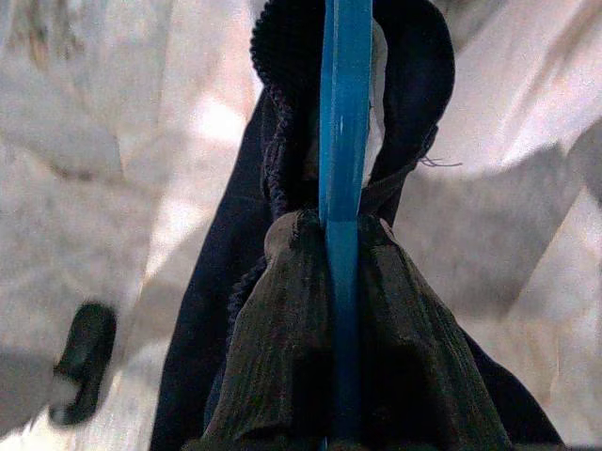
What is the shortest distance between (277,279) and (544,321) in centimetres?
82.5

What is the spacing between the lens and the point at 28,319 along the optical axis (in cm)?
64.1

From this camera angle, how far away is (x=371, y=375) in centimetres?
6.5

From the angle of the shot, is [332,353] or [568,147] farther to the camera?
[568,147]

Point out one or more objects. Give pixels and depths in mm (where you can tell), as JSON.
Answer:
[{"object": "dark garment", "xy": [282, 311], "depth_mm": 64}, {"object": "blue hanger", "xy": [344, 207]}]

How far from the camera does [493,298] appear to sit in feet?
2.378

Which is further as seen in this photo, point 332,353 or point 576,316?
point 576,316

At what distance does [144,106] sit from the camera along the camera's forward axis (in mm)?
748

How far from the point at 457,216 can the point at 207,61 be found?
59.1 centimetres

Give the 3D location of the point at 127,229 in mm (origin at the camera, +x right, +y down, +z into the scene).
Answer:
(-311, 15, 690)

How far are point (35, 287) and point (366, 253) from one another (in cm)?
75.0

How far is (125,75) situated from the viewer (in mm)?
760

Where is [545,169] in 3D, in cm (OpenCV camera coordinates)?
(50.2, -10.6, 78.2)

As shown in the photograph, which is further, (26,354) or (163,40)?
(163,40)

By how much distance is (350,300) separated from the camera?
0.243 ft

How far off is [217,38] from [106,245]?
47.4cm

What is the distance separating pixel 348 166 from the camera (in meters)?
0.079

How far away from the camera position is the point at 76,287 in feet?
2.165
